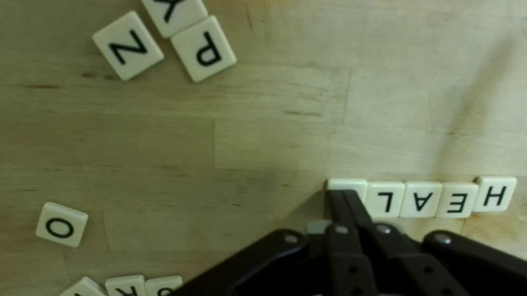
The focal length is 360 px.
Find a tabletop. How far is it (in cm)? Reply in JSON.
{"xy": [261, 142], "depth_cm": 15.9}
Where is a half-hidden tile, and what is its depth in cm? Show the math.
Pixel: (161, 285)
Opposite edges: (145, 292), (181, 277)
Size in pixels = √((181 − 145)² + (292 − 277)²) = 39 px
Real size ≈ 2.0 cm
Distance = focal length × real size / size in pixels = 360 × 2.0 / 39 = 18.5 cm
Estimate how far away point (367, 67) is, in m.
0.15
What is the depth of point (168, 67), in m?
0.14
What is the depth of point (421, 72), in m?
0.15
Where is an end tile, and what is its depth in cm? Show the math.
Pixel: (347, 184)
Opposite edges: (329, 179), (367, 192)
Size in pixels = √((367 − 329)² + (192 − 179)²) = 40 px
Real size ≈ 1.9 cm
Distance = focal length × real size / size in pixels = 360 × 1.9 / 40 = 17.1 cm
